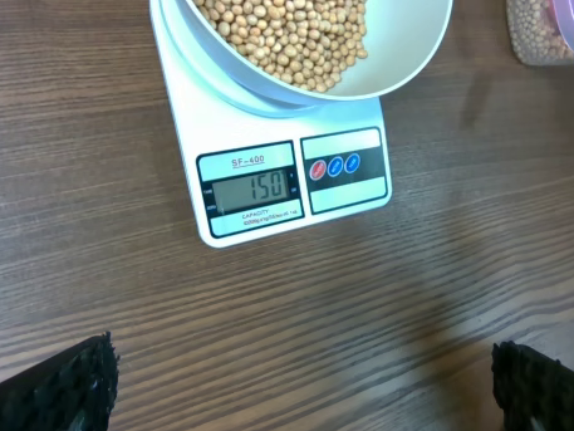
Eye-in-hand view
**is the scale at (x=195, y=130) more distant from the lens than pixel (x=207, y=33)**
yes

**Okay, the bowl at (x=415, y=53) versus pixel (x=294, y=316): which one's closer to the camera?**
the bowl at (x=415, y=53)

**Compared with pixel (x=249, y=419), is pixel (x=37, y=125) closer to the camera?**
yes

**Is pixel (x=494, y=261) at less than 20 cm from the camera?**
no

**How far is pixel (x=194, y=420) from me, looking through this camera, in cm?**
around 28 cm

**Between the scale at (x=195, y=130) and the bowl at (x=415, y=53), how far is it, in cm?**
around 14 cm

